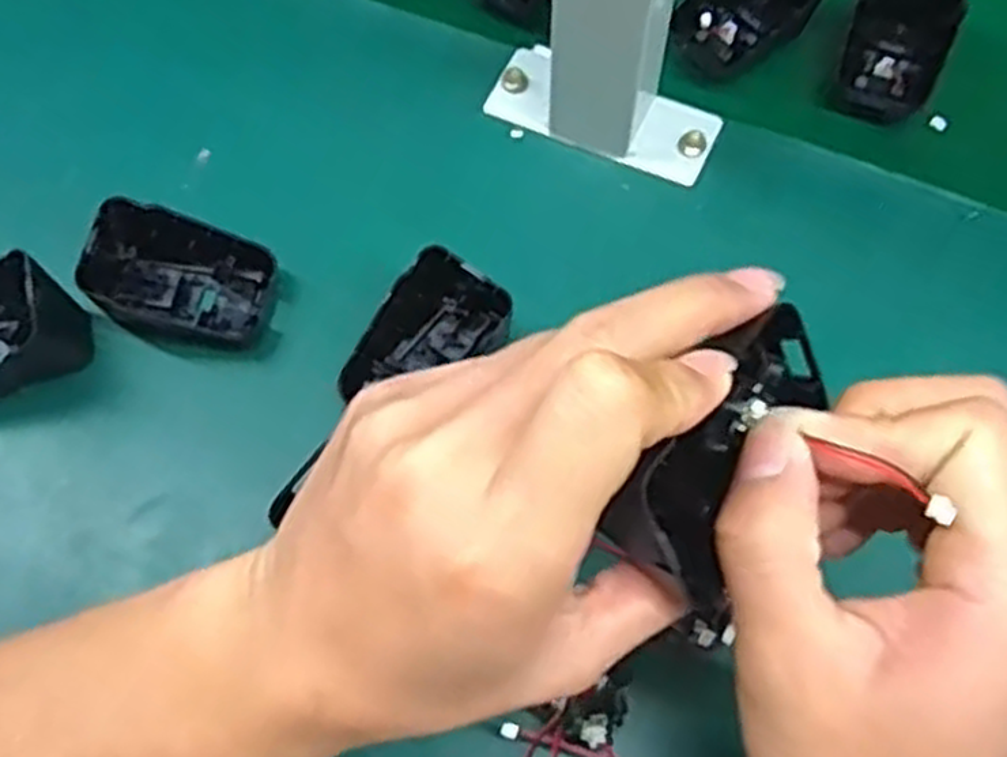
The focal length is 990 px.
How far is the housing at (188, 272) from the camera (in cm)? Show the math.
Edges: (85, 244), (270, 316)
Real size ≈ 8.3 cm
Apparent size = √((270 − 85)² + (316 − 244)²) = 199 px
Depth = focal length × real size / apparent size = 990 × 8.3 / 199 = 41.3 cm
